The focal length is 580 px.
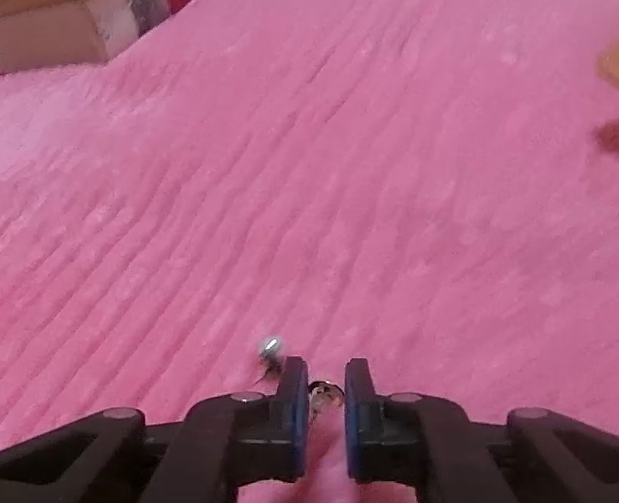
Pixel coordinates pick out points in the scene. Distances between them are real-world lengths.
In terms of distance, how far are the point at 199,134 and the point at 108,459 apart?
0.28 meters

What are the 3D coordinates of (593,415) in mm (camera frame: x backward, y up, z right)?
(-159, -51, 87)

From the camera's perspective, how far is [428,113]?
311 mm

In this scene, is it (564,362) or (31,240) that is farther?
(31,240)

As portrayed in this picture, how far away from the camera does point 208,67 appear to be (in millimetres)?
418

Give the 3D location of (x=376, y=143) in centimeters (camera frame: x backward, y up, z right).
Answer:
(-29.5, 5.6, 3.4)

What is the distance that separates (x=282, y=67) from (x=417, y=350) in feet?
0.85

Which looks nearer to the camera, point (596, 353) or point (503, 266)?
point (596, 353)

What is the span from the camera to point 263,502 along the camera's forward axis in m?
0.16

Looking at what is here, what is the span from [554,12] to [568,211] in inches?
10.50

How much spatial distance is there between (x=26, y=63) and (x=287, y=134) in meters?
0.35

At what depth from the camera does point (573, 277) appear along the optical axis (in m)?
0.20

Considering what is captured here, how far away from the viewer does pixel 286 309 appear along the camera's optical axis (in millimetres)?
217

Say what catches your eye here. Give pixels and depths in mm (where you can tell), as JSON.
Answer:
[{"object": "pink blanket", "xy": [267, 142], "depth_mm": 313}, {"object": "silvery bead", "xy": [271, 345]}, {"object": "small earring", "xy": [321, 399]}]

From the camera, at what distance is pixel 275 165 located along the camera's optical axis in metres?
0.29

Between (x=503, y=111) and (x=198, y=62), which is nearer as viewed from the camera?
(x=503, y=111)

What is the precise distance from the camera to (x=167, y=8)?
0.56 metres

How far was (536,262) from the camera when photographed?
0.696ft
